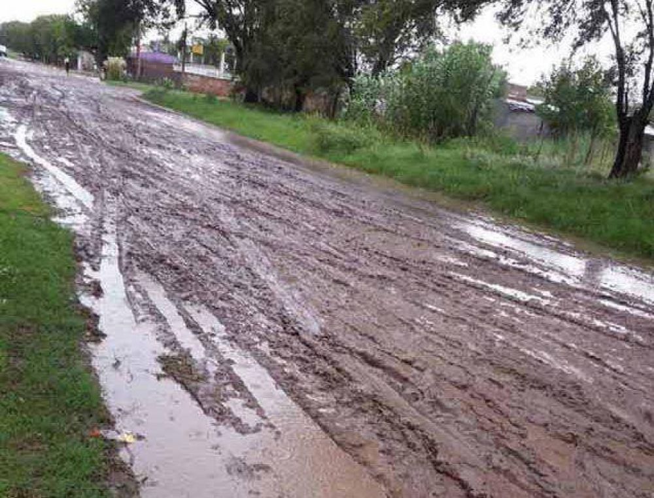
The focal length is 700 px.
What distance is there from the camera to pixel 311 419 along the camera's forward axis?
5.02 m

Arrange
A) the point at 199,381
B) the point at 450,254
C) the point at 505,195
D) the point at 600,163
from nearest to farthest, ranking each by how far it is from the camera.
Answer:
the point at 199,381
the point at 450,254
the point at 505,195
the point at 600,163

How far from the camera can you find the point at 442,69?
24.9 meters

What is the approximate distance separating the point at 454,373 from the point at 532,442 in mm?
1096

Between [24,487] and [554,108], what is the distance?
104 ft

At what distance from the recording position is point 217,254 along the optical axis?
8.83 m

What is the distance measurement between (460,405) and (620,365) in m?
1.99

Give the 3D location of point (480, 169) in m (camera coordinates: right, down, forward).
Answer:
(3.99, -2.08, 18.14)

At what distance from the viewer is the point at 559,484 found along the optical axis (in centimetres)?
436

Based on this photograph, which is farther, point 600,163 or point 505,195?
point 600,163

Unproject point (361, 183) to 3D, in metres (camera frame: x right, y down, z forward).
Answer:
(0.86, -1.61, 17.11)

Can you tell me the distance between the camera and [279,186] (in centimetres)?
1451

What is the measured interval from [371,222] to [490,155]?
9779mm

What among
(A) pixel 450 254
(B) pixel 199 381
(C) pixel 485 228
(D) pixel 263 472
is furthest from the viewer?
(C) pixel 485 228

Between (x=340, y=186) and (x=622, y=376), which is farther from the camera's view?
(x=340, y=186)

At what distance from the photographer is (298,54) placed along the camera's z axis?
107 feet

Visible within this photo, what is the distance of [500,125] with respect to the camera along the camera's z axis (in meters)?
35.8

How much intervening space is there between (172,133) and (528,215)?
41.2 ft

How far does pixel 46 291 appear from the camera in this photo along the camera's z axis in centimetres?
654

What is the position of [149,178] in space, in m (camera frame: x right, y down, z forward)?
(-3.43, -1.36, 13.47)

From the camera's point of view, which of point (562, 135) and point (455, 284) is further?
point (562, 135)

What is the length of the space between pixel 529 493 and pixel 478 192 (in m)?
12.5

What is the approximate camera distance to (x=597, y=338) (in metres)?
6.97
